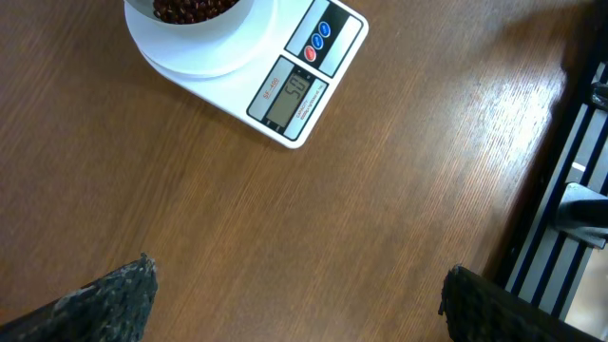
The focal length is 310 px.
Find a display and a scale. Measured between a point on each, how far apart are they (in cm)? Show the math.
Display: at (292, 94), depth ≈ 29.9 cm
Scale: at (262, 66), depth ≈ 29.7 cm
Offset in the image plane ≈ 3.9 cm
Depth offset = 29.9 - 29.7 = 0.2 cm
Distance = √(offset in the image plane² + depth offset²) = √(3.9² + 0.2²) = 3.9 cm
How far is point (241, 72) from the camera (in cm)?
29.5
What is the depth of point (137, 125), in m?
0.315
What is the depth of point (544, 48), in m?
0.323
